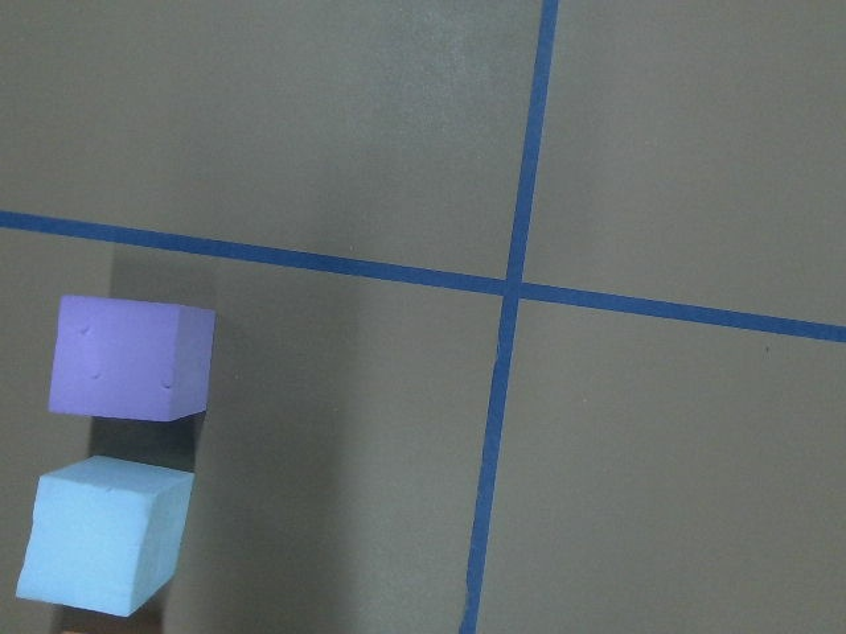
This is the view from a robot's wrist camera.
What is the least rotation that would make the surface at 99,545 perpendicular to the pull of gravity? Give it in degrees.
3 degrees
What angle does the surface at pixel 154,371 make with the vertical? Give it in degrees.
89 degrees
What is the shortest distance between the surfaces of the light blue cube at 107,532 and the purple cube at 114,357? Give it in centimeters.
3 cm
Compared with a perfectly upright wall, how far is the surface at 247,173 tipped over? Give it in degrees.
90 degrees
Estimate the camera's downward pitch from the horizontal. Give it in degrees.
87 degrees
